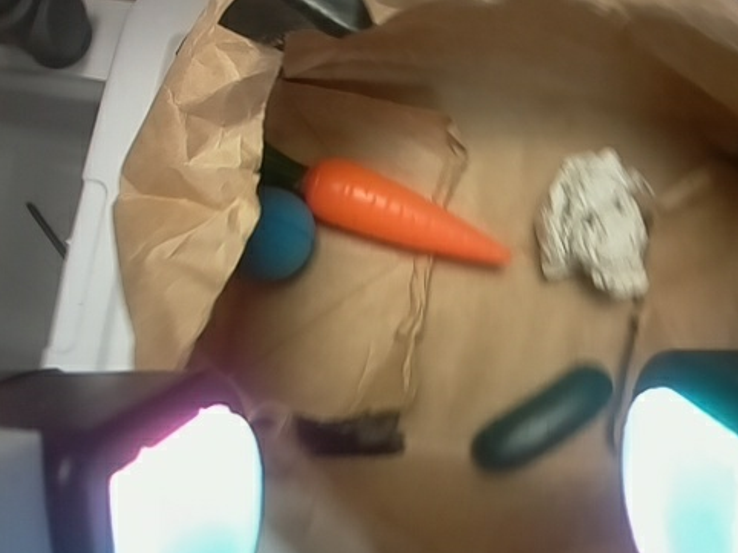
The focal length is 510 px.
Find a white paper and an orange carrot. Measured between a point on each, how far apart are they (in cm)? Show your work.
White paper: at (596, 222), depth ≈ 21.4 cm
Orange carrot: at (400, 212), depth ≈ 21.9 cm
Gap across the image ≈ 8.4 cm
Depth gap = 21.9 − 21.4 = 0.5 cm
Total distance = √(gap across the image² + depth gap²) = √(8.4² + 0.5²) = 8.4 cm
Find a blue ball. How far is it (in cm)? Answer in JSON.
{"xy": [279, 238], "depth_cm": 20.2}
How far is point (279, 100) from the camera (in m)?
0.24
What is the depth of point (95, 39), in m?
0.26
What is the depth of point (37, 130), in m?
0.31
